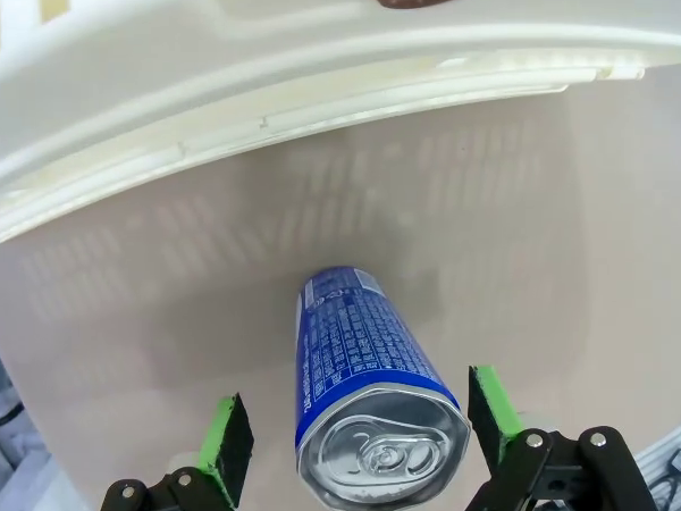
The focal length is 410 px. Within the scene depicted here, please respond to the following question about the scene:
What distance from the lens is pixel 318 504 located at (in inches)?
10.74

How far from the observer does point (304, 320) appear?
0.197 m

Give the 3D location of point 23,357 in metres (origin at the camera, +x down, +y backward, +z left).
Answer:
(0.070, -0.225, 0.226)

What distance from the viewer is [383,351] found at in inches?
5.03

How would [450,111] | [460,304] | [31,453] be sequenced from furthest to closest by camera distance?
1. [31,453]
2. [460,304]
3. [450,111]

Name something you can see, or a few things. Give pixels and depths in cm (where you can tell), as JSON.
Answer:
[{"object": "can", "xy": [366, 395], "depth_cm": 10.4}, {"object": "basket wall", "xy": [263, 80]}]

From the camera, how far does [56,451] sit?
24.2cm

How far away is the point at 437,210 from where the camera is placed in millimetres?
238

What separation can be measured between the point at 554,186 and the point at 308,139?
161 millimetres

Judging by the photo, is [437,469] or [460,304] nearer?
[437,469]

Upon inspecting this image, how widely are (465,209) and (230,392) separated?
0.185m

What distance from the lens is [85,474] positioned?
0.249 meters

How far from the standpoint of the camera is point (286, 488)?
26.7 cm

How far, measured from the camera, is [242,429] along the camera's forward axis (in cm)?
13.6

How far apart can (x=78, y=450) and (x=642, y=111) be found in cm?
50.0

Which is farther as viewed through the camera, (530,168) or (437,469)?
(530,168)

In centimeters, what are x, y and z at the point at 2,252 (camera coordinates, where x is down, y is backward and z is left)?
(-0.4, -20.9, 22.6)

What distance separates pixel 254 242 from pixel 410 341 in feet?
0.388
